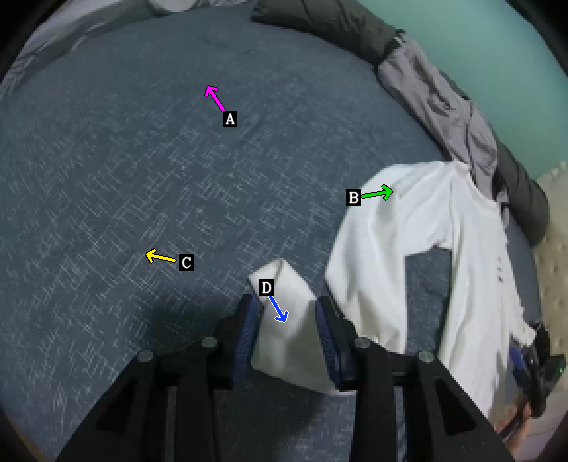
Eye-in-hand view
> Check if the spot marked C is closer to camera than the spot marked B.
yes
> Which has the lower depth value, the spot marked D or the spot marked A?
spot marked D
